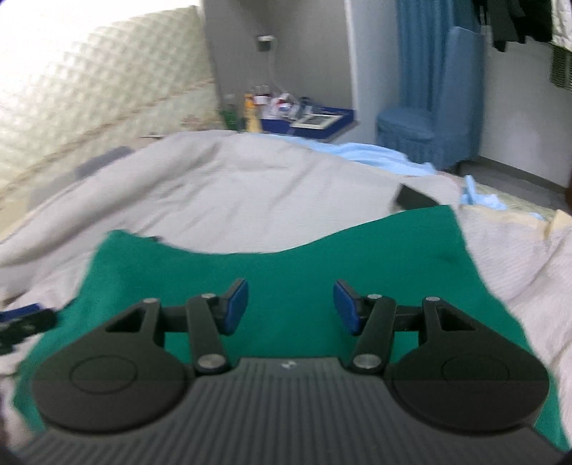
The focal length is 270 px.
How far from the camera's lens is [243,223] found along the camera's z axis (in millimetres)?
433

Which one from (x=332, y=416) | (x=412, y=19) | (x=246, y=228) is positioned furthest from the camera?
(x=412, y=19)

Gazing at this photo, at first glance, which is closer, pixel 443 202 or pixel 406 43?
pixel 443 202

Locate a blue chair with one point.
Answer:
(429,122)

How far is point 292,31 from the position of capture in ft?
3.235

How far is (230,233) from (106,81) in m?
0.693

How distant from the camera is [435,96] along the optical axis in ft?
4.508

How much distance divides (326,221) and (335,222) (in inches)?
0.54

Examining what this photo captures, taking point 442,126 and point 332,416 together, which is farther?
point 442,126

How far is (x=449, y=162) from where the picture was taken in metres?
1.079

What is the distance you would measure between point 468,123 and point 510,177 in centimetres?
75.2

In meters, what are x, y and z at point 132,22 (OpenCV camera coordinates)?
(-0.533, -0.673, 0.565)

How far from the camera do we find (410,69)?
1381 millimetres

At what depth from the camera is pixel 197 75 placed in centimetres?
84.4

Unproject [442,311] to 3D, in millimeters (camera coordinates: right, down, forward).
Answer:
(52, 30, 76)

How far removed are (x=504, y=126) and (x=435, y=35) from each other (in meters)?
0.732

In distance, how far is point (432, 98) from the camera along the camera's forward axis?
1.415m

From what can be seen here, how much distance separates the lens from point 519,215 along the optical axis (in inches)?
11.95
